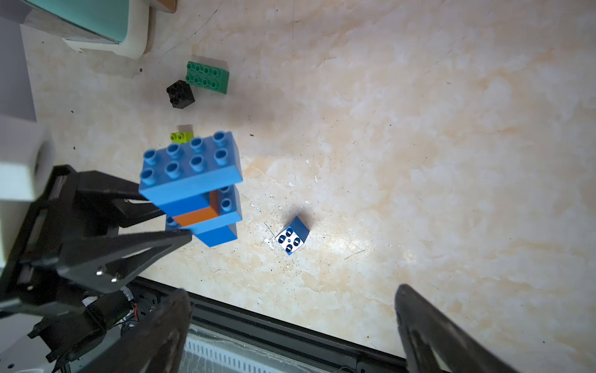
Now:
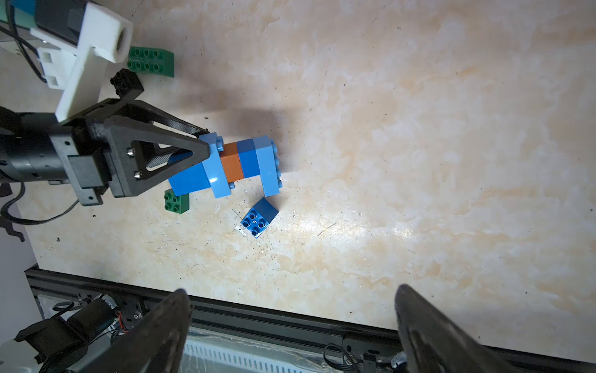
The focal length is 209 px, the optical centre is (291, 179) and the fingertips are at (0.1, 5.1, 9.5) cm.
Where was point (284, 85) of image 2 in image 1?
[332, 116]
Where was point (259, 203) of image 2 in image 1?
[294, 221]
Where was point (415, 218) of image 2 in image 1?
[443, 257]
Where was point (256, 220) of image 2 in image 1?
[292, 238]
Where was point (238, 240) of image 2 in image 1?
[265, 252]
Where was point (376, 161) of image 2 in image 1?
[411, 198]
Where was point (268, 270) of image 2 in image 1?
[291, 285]
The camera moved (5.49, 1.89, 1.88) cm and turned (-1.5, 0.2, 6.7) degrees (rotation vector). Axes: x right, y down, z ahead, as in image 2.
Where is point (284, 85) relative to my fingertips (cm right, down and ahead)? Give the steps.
Match in image 1: (332, 116)
Lens distortion: small
Without the rotation = (332, 116) rotated by (1.5, -0.2, -6.7) degrees = (324, 106)
Shift in x = 324 - 284 = 40 px
Pixels from centre = 324 - 291 = 33 px
Depth = (focal length × move right - pixels from centre × move ahead) / shift = (209 × 5.49 - 33 × 1.88) / 40 = (1147.41 - 62.04) / 40 = 1085.37 / 40 = 27.1 cm
Right of the camera ≈ -0.9 cm
Down from the camera ≈ -11.4 cm
Offset = (right, down, depth) - fingertips = (-0.9, -11.4, 27.1) - (0.1, 5.1, 9.5) = (-1.0, -16.5, 17.6) cm
Between the fingers? no
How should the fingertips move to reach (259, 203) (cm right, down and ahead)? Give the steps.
Match in image 1: (294, 221)
Lens distortion: small
Without the rotation = (294, 221) rotated by (1.5, -0.2, -6.7) degrees = (298, 215)
Shift in x = 298 - 259 = 39 px
Pixels from centre = 298 - 291 = 7 px
Depth = (focal length × move right - pixels from centre × move ahead) / shift = (209 × 5.49 - 7 × 1.88) / 39 = (1147.41 - 13.16) / 39 = 1134.25 / 39 = 29.1 cm
Right of the camera ≈ -4.4 cm
Down from the camera ≈ 3.1 cm
Offset = (right, down, depth) - fingertips = (-4.4, 3.1, 29.1) - (0.1, 5.1, 9.5) = (-4.5, -2.0, 19.6) cm
Between the fingers? no
